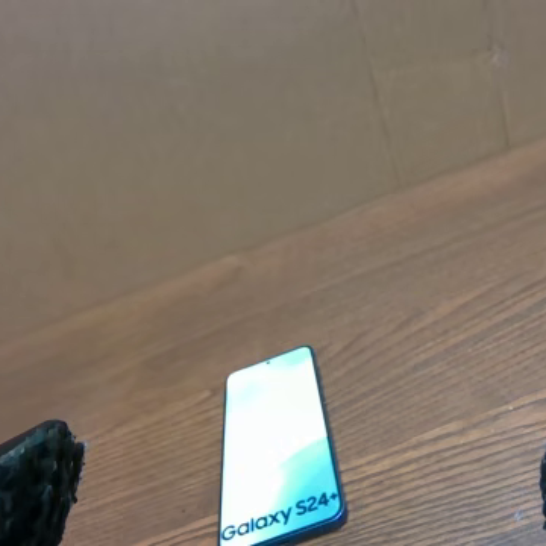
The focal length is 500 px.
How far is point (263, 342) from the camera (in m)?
0.442
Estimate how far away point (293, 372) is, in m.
0.378
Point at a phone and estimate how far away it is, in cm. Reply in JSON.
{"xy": [281, 498], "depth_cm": 28.5}
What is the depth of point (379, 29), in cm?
54.9
